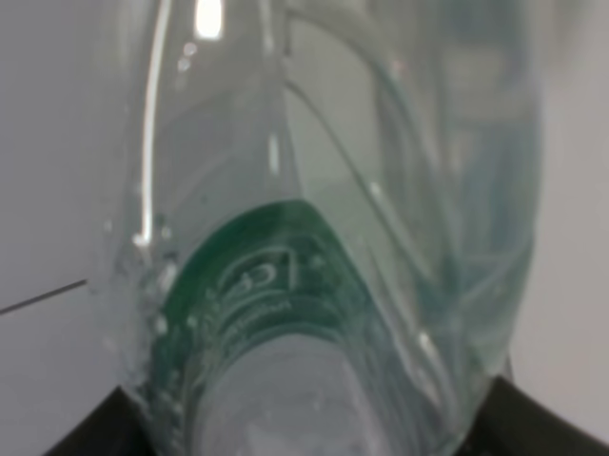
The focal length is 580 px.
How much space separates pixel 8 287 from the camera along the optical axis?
346 mm

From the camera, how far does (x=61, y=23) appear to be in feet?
1.05

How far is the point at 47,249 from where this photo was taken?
0.35 metres

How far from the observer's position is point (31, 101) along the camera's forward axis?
32.3cm

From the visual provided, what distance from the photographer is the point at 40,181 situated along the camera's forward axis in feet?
1.11

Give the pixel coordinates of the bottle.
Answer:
[314,190]

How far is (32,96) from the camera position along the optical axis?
1.058ft
